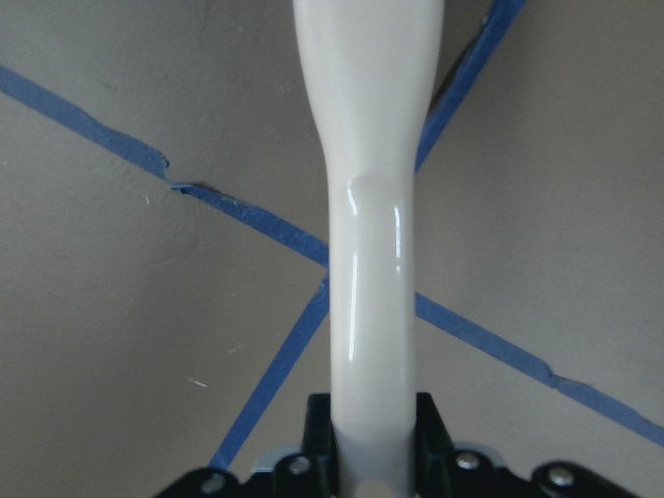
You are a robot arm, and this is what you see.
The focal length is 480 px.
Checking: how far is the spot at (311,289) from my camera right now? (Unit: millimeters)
Somewhere near 212mm.
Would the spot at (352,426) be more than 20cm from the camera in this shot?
No.
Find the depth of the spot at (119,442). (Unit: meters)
0.250m or so.
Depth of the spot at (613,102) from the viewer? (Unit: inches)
Roughly 6.9in.
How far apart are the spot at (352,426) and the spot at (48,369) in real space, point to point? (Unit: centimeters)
Around 18.3cm, point to point.
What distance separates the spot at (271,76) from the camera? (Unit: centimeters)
It's about 18.2cm away.
